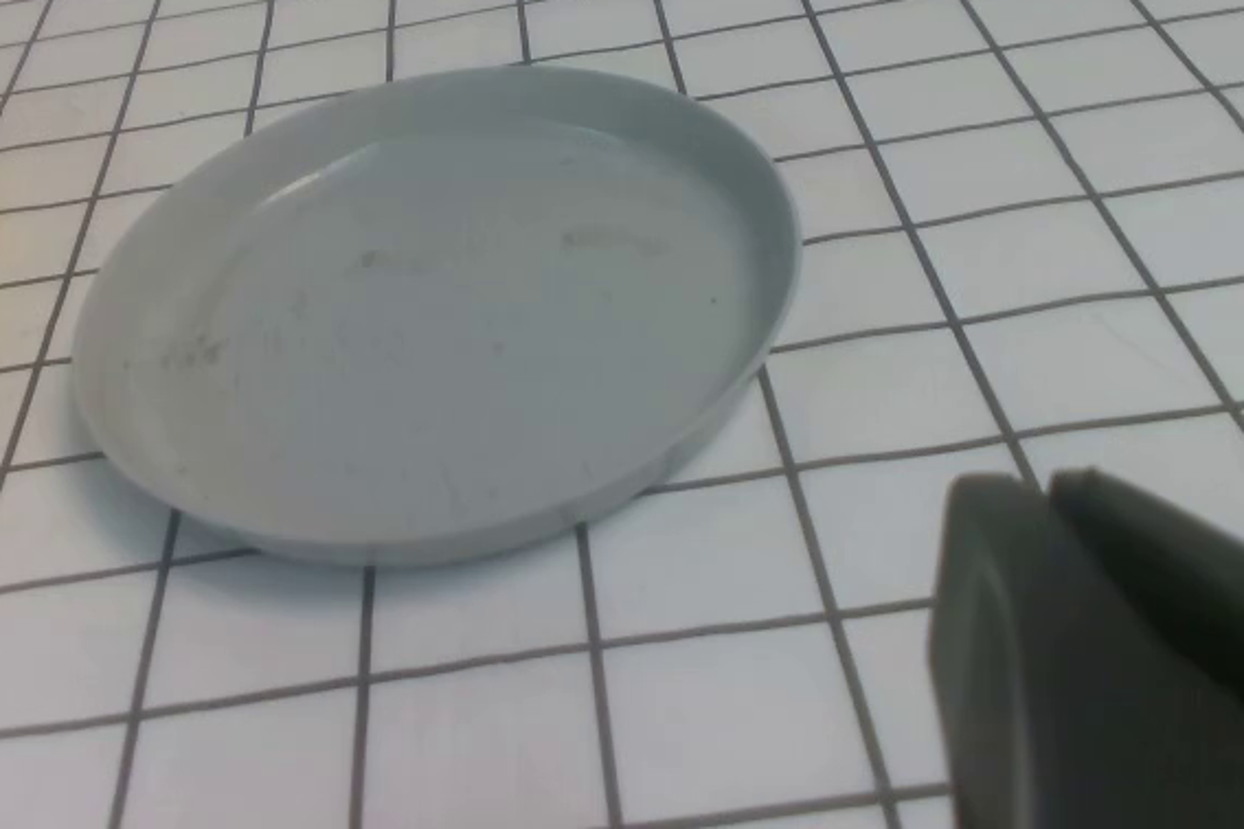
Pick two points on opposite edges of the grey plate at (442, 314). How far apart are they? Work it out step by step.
Physical size ~ 18.6 cm
Edge pixels: (78, 390), (796, 247)
Size in the image = sqrt((796 - 78)**2 + (390 - 247)**2) = 732 px
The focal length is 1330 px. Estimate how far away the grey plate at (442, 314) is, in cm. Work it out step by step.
Distance from the camera = focal length * physical size / size in the image = 1330 * 18.6 / 732 = 33.8 cm
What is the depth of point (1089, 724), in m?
0.076
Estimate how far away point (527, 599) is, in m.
0.287
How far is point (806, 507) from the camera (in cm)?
29.4
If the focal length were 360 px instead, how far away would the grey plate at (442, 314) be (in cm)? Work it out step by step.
Distance from the camera = focal length * physical size / size in the image = 360 * 18.6 / 732 = 9.1 cm
